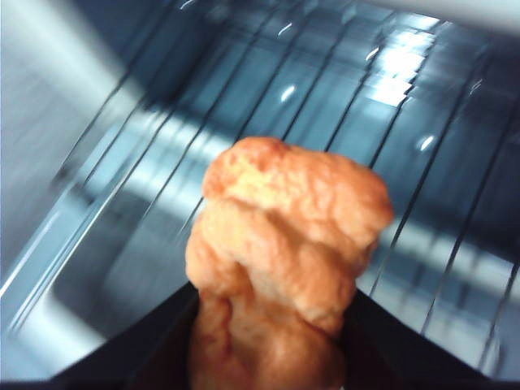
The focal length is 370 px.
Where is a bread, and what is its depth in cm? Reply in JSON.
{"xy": [285, 244], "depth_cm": 8.6}
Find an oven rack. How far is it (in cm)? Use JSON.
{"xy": [389, 147], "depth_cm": 24.3}
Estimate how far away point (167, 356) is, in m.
0.082
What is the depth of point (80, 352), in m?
0.255
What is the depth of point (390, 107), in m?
0.252
